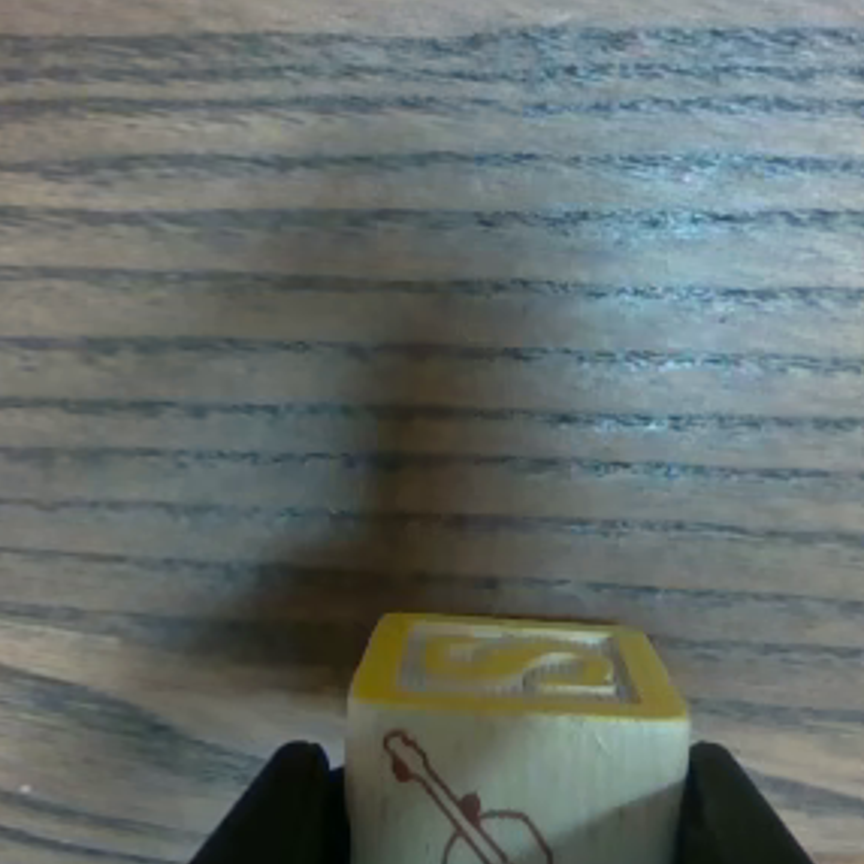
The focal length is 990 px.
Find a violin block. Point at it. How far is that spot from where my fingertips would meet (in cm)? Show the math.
Where the fingertips would meet: at (466, 805), depth: about 9.5 cm
Violin block: at (518, 717), depth: about 8.2 cm
Ahead = object depth - fingertip depth = 8.2 - 9.5 = -1.3 cm
Right of the fingertips: about 0.4 cm
Down from the fingertips: about -1.2 cm
Total distance = sqrt(ahead^2 + right^2 + down^2) = sqrt((-1.3)^2 + 0.4^2 + (-1.2)^2) = 1.8 cm
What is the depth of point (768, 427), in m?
0.118
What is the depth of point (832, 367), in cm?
11.8
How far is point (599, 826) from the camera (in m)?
0.083
